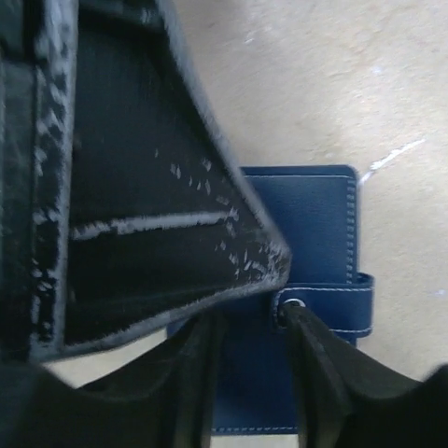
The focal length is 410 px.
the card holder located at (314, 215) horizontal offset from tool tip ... 2 centimetres right
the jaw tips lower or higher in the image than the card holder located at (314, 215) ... lower
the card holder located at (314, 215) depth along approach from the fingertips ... 3 centimetres
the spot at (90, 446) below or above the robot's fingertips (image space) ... below
